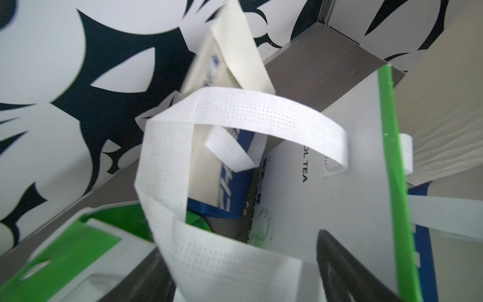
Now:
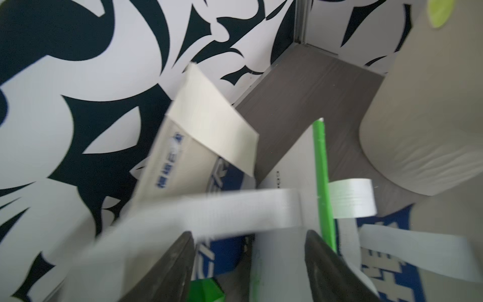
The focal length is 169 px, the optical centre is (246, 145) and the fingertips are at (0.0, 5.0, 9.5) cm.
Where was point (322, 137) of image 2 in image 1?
[390, 81]
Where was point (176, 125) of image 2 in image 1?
[216, 46]
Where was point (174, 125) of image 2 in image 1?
[215, 45]
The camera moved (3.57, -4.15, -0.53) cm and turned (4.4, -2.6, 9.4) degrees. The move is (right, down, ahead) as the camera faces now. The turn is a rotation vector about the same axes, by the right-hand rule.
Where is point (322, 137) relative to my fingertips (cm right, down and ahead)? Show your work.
In image 1: (390, 81)
Lens distortion: small
Without the rotation = (390, 81) rotated by (-4.4, 2.6, -9.4) degrees = (387, 70)
Disparity in y = 70 − 137 = -67 px
Pixels from centre = 70 − 145 = -75 px
Depth = (focal length × move down − pixels from centre × move ahead) ÷ disparity = (169 × (-4.15) − (-75) × (-0.53)) ÷ (-67) = (-701.35 − 39.75) ÷ (-67) = -741.1 ÷ (-67) = 11.1 cm
Right of the camera = (x − centre x) × depth ÷ focal length = (322 − 246) × 11.1 ÷ 169 = 5.0 cm
Down from the camera = (y − centre y) × depth ÷ focal length = (137 − 145) × 11.1 ÷ 169 = -0.5 cm
From the fingertips = (right, down, depth) − fingertips = (5.0, -0.5, 11.1) − (0.0, 5.0, 9.5) = (5.0, -5.5, 1.6) cm
Would the fingertips close on that exact spot? no
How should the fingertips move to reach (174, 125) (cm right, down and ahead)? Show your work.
In image 1: (215, 45)
Lens distortion: small, but non-square pixels can throw off triangulation
Estimated depth ≈ 16.0 cm
Right of the camera = (x − centre x) × depth ÷ focal length = (174 − 246) × 16.0 ÷ 169 = -6.8 cm
Down from the camera = (y − centre y) × depth ÷ focal length = (125 − 145) × 16.0 ÷ 169 = -1.9 cm
From the fingertips = (right, down, depth) − fingertips = (-6.8, -1.9, 16.0) − (0.0, 5.0, 9.5) = (-6.8, -6.9, 6.5) cm
Would the fingertips close on that exact spot? no
